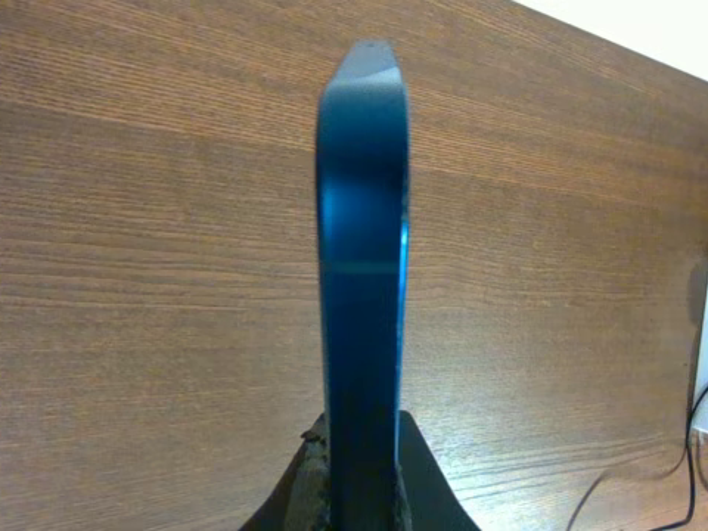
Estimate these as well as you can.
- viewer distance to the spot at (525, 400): 42 centimeters.
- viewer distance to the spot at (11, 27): 25 centimeters.
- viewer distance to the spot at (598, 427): 47 centimeters.
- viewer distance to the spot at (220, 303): 31 centimeters.
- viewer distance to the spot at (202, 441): 31 centimeters.
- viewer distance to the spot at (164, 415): 30 centimeters.
